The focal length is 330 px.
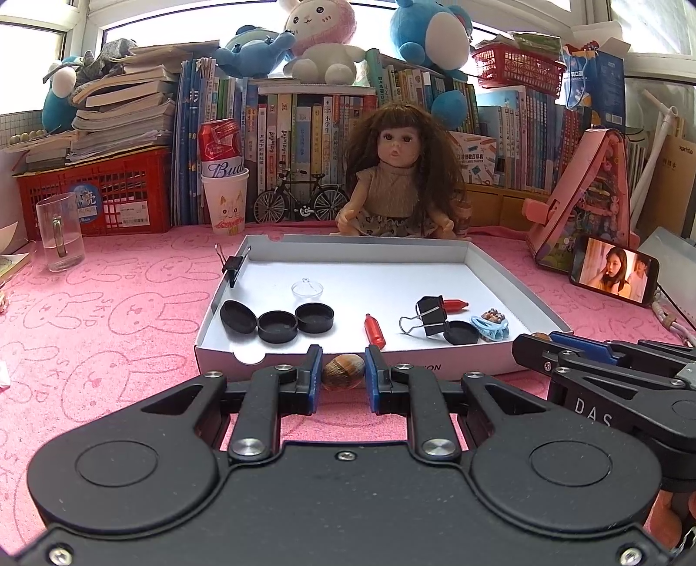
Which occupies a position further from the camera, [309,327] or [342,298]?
[342,298]

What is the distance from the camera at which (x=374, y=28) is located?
0.566 m

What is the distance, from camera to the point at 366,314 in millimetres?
289

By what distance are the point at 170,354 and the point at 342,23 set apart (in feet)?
2.073

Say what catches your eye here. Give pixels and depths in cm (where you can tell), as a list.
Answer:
- black binder clip [233, 265]: 30.4 cm
- larger red cylinder [454, 304]: 31.8 cm
- small brown shell [343, 370]
- white tray [428, 279]: 38.2 cm
- small red cylinder [374, 329]: 26.5 cm
- clear dome [307, 288]

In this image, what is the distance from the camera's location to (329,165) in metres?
0.566

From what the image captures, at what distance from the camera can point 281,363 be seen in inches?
7.67

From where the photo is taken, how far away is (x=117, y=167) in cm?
43.7

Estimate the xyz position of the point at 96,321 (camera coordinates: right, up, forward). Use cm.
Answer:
(-24.7, -4.7, 25.0)

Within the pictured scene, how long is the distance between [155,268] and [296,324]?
23.4 cm

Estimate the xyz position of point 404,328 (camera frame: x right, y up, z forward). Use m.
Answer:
(0.053, -0.049, 0.289)

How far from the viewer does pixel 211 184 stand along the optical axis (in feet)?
1.466

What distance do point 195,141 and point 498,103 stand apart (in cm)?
60.9

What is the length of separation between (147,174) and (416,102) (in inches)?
20.15

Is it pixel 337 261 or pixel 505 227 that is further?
pixel 505 227

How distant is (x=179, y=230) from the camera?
1.676ft

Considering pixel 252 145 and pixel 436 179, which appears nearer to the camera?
pixel 436 179

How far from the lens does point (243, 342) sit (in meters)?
0.249
